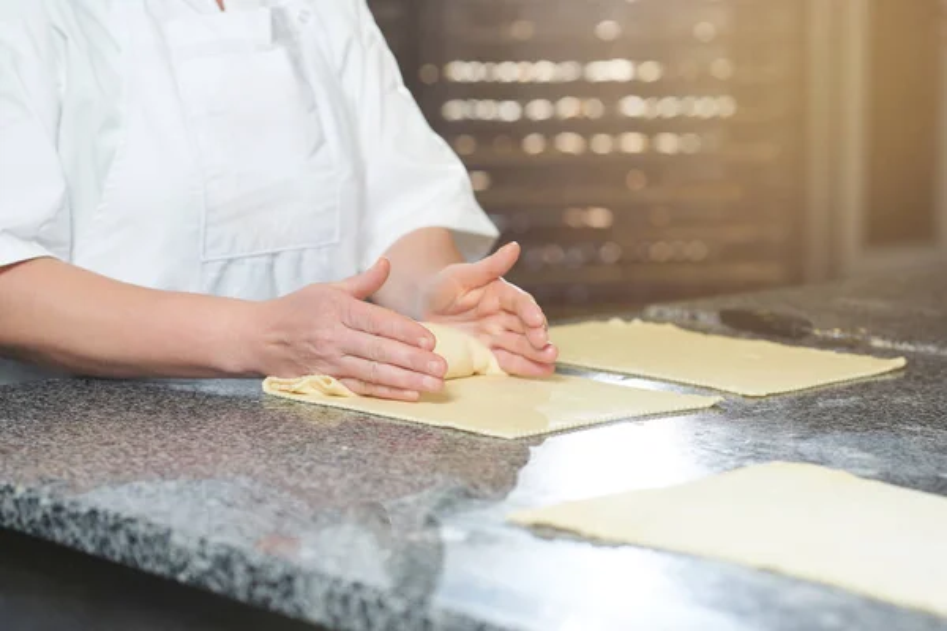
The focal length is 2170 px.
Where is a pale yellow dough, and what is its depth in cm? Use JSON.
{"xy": [494, 398], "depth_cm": 199.9}
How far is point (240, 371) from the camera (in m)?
2.07
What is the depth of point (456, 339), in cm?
212.3
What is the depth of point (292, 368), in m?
2.04
